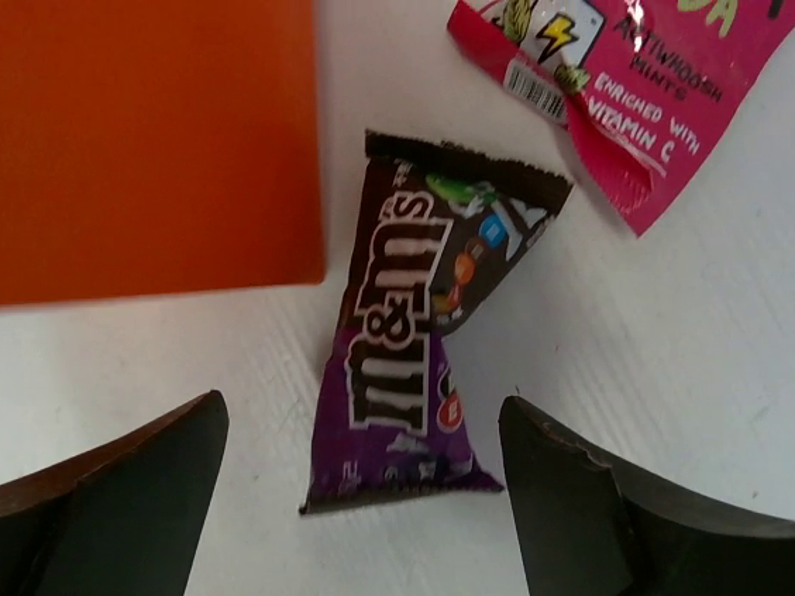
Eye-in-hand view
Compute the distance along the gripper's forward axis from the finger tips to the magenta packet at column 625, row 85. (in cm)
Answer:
6.7
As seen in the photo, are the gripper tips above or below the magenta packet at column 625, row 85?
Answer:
below
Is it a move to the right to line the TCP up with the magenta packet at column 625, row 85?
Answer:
yep
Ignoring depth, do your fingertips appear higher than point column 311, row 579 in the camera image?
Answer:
yep
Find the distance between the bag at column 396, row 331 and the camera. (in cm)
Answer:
14.3
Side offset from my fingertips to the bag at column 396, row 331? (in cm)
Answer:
right 0.9
